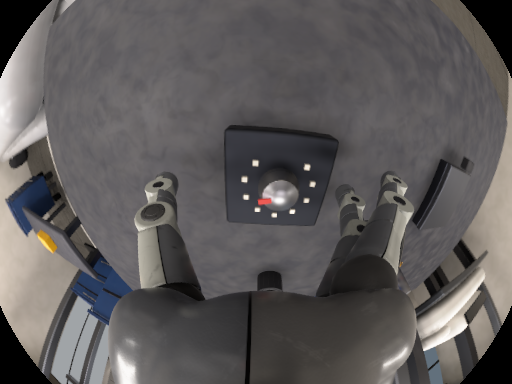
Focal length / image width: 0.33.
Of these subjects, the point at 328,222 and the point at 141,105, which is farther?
the point at 328,222

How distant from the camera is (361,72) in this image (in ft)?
0.472

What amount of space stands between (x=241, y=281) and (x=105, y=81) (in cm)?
49.5

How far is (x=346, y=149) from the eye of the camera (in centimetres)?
20.1

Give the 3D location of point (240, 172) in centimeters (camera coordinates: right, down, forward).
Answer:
(-1.8, -2.2, 19.1)

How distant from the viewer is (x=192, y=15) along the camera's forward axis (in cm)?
11.1

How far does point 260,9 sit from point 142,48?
15.6cm

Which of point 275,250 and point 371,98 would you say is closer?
point 371,98

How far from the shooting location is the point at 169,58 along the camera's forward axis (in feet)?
0.463

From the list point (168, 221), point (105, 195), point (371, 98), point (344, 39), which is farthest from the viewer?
point (105, 195)

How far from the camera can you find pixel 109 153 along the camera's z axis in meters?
0.205

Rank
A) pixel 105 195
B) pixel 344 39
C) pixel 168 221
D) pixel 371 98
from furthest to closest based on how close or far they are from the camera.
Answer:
pixel 105 195, pixel 371 98, pixel 344 39, pixel 168 221

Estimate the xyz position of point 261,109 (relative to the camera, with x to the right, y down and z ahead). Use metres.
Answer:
(0.006, -0.096, 0.180)

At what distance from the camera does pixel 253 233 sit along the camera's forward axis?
0.284 metres

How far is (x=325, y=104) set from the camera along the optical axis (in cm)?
17.2

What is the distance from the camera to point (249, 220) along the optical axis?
229mm

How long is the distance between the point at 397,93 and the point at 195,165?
308 millimetres

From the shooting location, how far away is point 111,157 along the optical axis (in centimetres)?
20.9

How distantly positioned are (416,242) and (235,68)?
59.7 centimetres

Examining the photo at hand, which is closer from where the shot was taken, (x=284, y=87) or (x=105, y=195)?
(x=284, y=87)

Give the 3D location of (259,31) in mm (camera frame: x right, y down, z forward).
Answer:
(4, -180, 128)

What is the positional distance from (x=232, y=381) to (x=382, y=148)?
0.279m

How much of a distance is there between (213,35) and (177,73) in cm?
6.3
